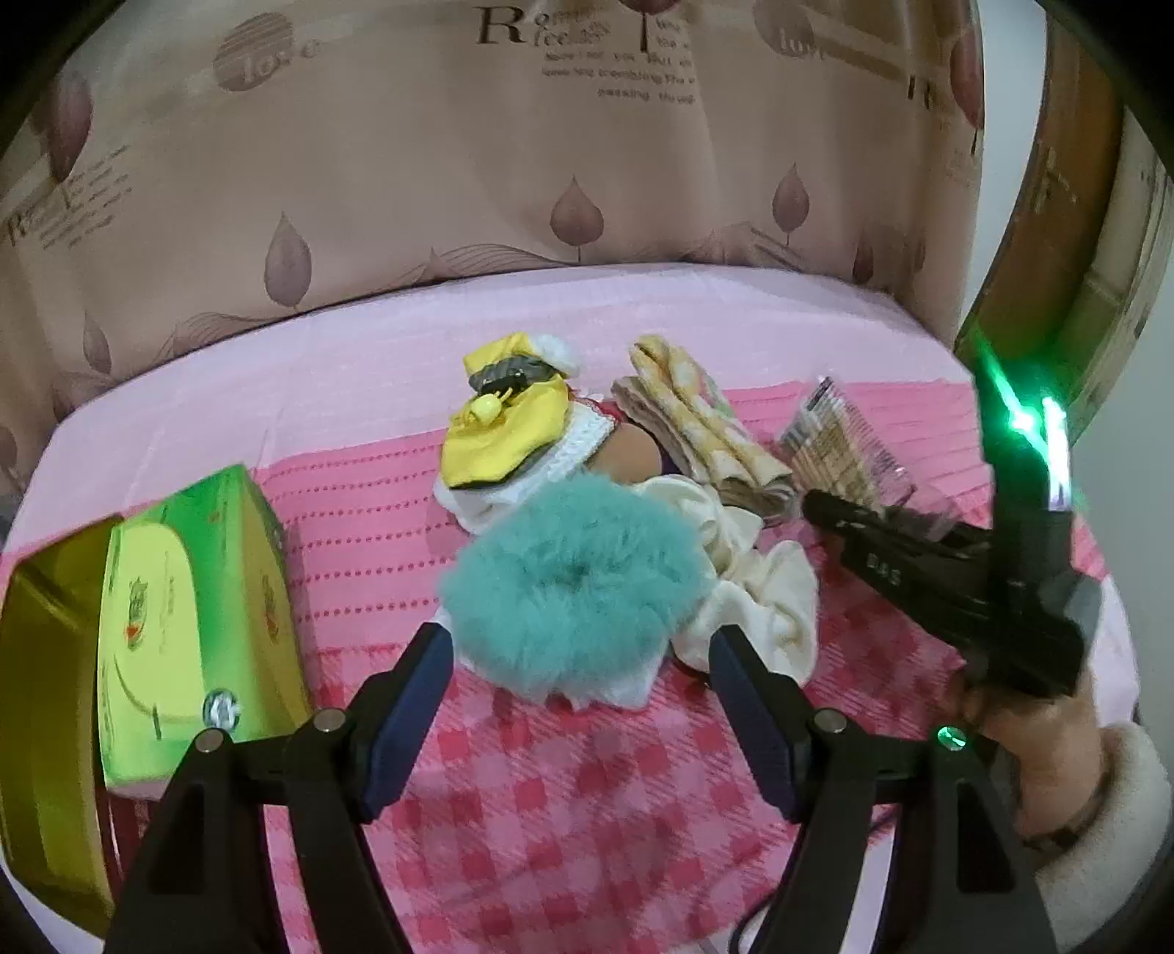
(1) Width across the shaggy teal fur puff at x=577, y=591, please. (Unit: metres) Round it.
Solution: It measures about 0.08 metres.
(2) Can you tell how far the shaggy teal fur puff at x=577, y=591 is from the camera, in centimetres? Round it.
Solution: That's 14 centimetres.
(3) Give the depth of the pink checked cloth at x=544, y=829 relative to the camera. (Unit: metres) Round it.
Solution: 0.14 metres or so.
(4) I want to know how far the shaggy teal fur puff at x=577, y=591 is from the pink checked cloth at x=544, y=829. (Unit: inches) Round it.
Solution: Roughly 4 inches in a straight line.
